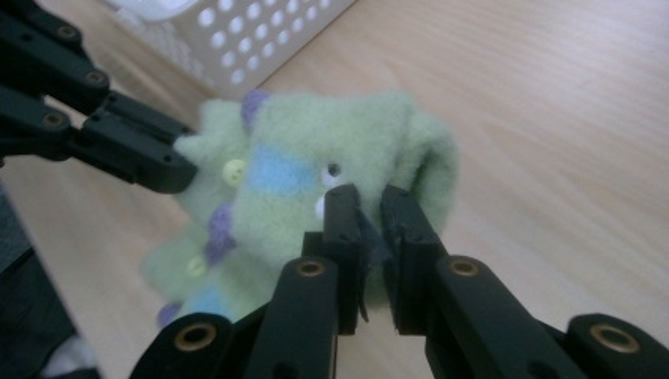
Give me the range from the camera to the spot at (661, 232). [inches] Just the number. 6.7
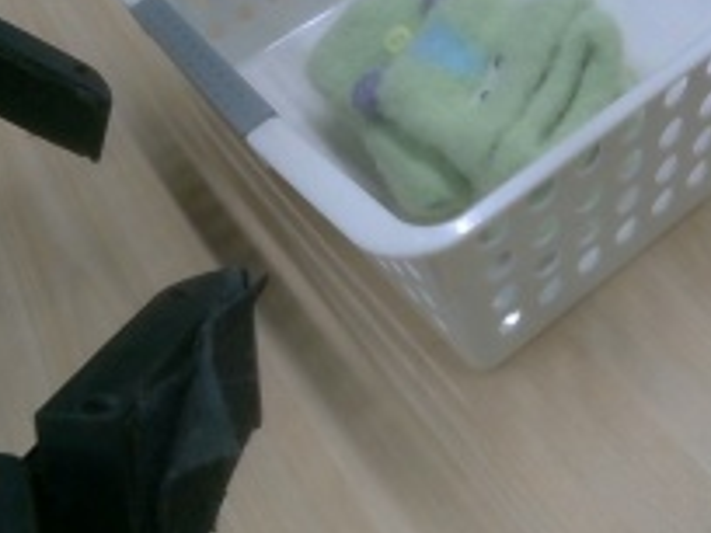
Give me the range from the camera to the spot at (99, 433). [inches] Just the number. 2.6
